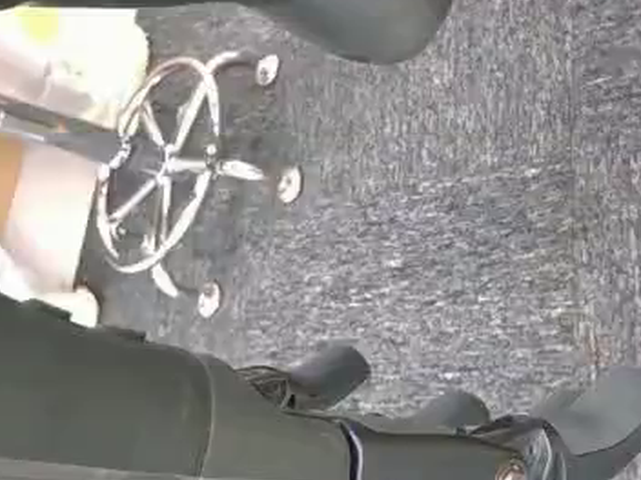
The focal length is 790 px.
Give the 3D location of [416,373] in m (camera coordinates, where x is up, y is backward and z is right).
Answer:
(-0.138, -0.821, 0.101)

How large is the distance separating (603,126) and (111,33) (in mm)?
1004

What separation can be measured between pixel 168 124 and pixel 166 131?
0.01 metres

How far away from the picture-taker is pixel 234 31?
1214 millimetres

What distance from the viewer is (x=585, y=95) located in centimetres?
73.0

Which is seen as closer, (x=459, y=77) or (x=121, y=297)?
(x=459, y=77)

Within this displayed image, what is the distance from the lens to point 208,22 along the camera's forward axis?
1270 mm

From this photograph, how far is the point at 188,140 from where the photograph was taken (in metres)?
1.21

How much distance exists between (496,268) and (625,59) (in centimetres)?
23.9

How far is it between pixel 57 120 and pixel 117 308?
0.35 m

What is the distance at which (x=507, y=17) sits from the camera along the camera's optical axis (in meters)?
0.83

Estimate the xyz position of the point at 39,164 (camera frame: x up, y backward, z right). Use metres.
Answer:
(0.127, -1.377, -0.453)

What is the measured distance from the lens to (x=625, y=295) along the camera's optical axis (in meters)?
0.66

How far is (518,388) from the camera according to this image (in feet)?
2.38

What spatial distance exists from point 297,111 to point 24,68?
521 mm

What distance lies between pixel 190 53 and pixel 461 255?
2.224ft

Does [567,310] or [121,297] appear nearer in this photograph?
[567,310]

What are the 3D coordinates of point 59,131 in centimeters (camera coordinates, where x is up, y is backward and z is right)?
(13.7, -103.9, -31.9)

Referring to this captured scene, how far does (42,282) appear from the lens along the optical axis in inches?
53.91

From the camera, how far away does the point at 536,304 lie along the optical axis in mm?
726
